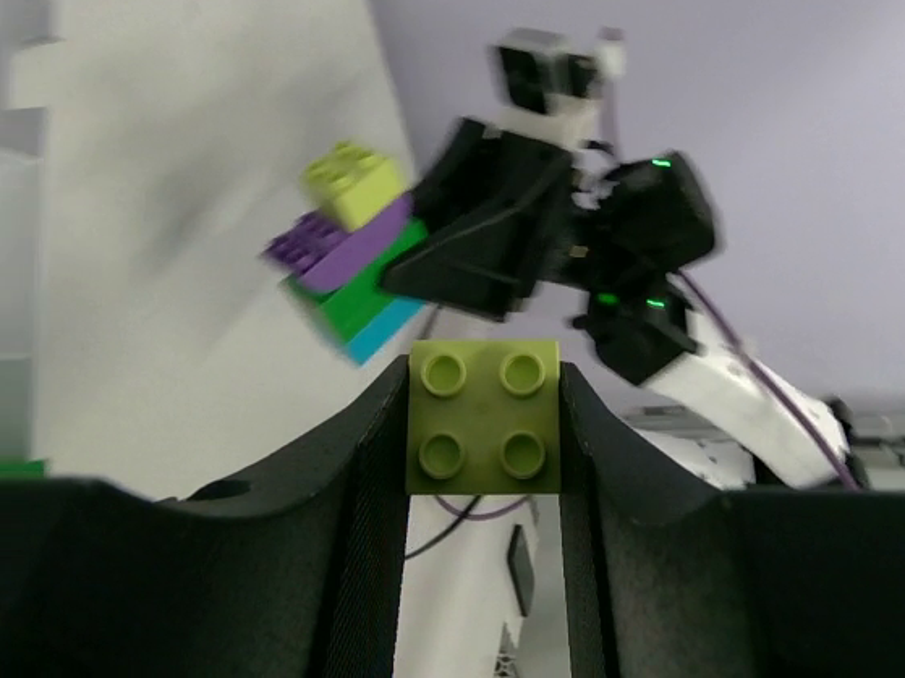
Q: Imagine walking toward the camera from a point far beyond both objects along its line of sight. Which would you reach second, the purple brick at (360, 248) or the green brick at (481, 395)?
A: the green brick
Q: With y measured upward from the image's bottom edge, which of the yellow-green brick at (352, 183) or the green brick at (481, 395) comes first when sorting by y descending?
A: the yellow-green brick
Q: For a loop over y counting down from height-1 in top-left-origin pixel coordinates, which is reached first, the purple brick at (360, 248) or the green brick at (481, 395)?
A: the green brick
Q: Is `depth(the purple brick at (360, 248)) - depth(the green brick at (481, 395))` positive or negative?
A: positive
